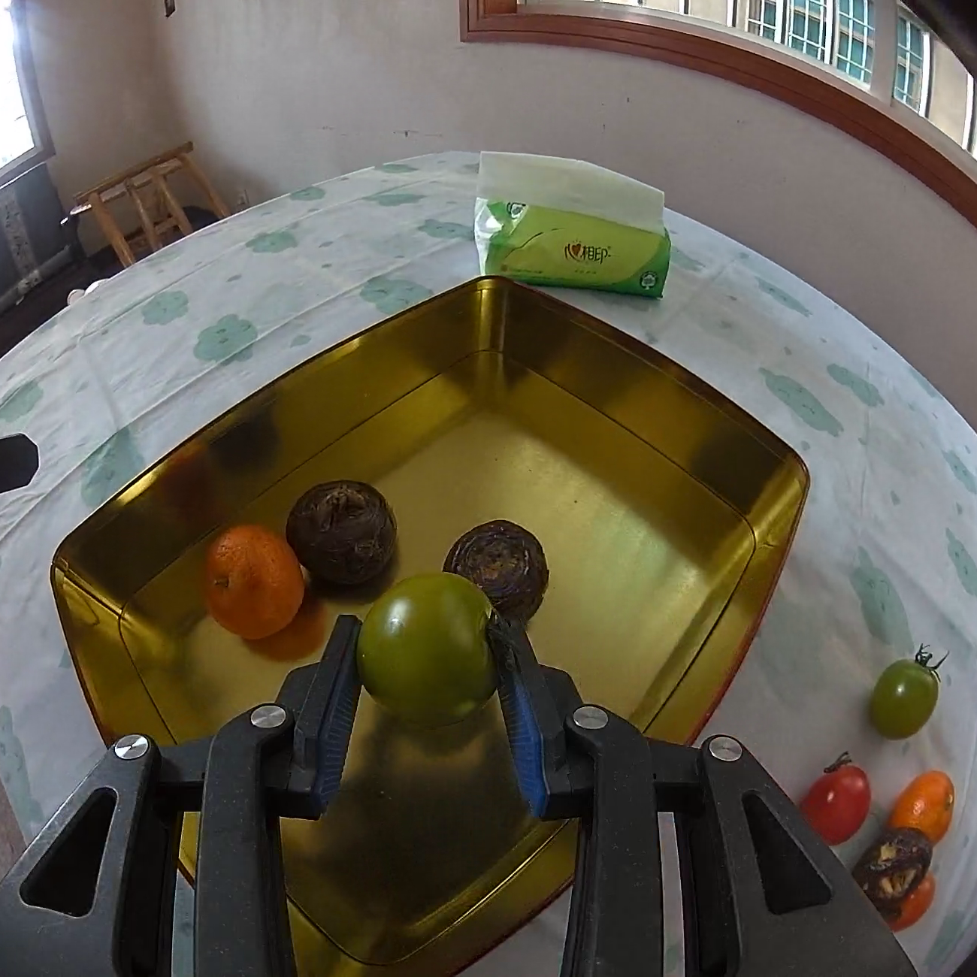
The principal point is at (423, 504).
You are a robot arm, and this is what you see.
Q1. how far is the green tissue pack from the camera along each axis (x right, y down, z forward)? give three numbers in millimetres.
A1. (82, -187, 252)

